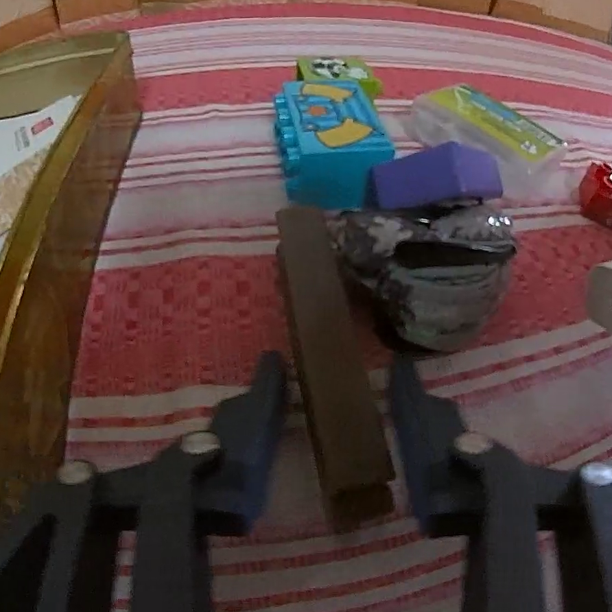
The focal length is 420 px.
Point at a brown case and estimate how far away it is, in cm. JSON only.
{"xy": [342, 414], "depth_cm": 10.0}
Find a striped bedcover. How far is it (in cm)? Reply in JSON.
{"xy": [186, 305], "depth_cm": 14.2}
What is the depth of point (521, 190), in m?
0.193
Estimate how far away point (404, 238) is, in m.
0.127
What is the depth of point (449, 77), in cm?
29.0
